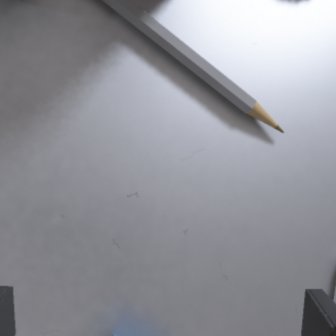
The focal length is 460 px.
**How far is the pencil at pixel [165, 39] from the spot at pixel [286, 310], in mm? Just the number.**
150

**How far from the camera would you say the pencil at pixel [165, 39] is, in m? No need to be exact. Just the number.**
0.22

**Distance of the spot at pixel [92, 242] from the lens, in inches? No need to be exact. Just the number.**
8

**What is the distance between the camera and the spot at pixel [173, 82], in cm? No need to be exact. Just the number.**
23

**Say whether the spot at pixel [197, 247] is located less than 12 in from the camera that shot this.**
yes

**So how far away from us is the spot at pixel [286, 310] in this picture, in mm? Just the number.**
234

